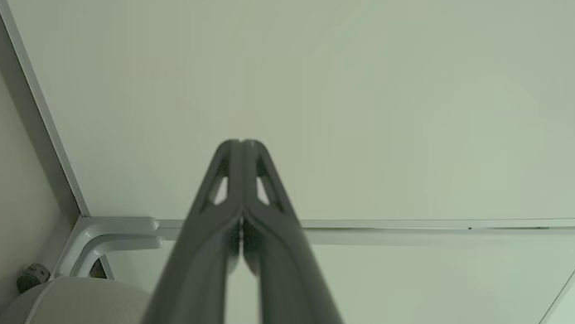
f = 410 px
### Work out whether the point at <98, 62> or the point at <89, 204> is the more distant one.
The point at <89, 204>.

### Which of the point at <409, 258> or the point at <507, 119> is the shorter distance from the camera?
The point at <507, 119>.

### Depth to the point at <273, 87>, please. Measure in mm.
736 mm.

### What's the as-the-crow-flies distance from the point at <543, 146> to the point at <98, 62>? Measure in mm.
833 mm.

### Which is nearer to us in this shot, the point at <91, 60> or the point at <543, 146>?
The point at <91, 60>.

